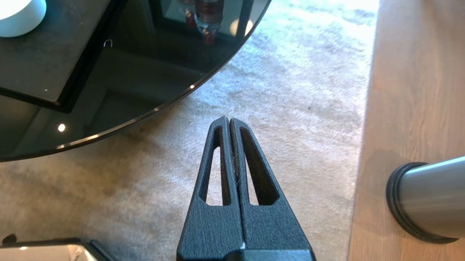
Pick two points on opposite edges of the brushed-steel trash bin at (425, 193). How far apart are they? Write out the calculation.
True size: about 21.7 cm
Opposite edges: (425, 163), (425, 241)
Apparent size = 241 - 163 = 78 px
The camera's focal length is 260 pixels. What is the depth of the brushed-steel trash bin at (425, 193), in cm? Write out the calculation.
Depth = focal length * true size / apparent size = 260 * 21.7 / 78 = 72.3 cm
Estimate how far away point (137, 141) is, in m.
0.789
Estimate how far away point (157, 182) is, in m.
0.751
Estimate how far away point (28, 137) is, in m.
0.338
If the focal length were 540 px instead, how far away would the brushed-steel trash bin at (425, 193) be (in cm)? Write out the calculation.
Depth = focal length * true size / apparent size = 540 * 21.7 / 78 = 150.2 cm
